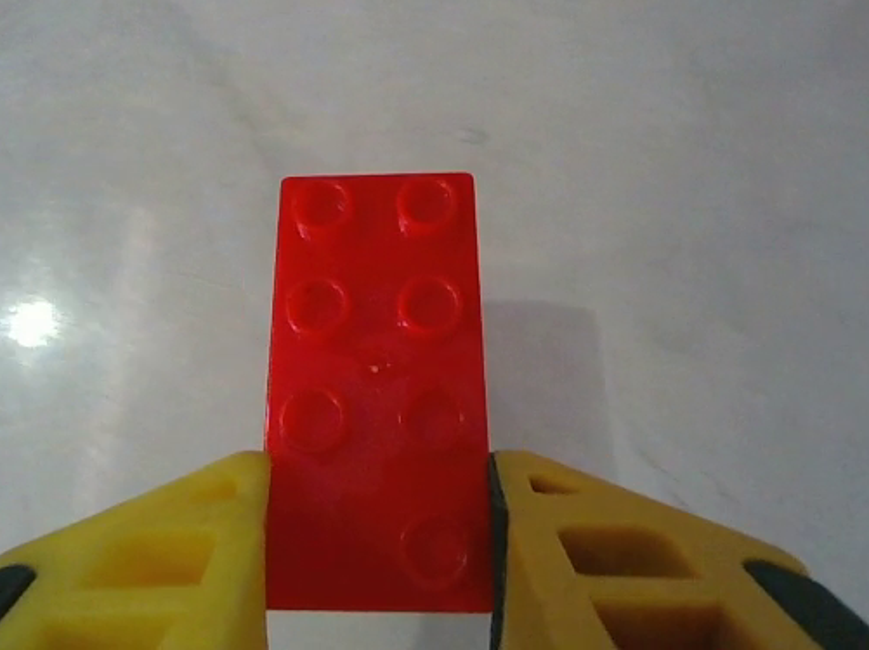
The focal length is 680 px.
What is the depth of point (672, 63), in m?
0.177
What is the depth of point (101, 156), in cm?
17.3
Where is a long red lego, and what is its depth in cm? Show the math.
Pixel: (377, 404)
Opposite edges: (378, 175), (378, 609)
Span in pixels = 609 - 175 = 434 px
Actual span ~ 5.6 cm
Depth = focal length * actual span / span in pixels = 680 * 5.6 / 434 = 8.8 cm
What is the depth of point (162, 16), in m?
0.186
